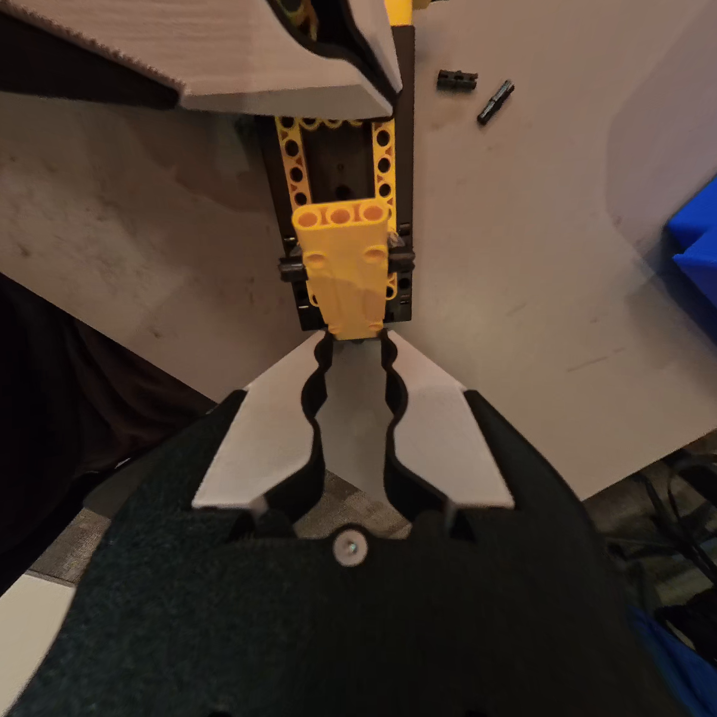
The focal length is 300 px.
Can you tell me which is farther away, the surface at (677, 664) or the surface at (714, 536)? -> The surface at (714, 536) is deeper.
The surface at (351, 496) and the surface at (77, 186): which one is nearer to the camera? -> It looks like the surface at (77, 186) is nearer.
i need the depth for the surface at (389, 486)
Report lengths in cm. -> I'd say 7.8 cm.
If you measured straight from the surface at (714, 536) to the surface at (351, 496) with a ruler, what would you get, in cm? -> It comes to 191.5 cm.
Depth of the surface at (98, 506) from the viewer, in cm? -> Roughly 36.9 cm.
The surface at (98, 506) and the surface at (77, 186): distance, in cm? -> 39.5 cm or so.
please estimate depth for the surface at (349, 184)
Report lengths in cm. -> It's 11.8 cm away.
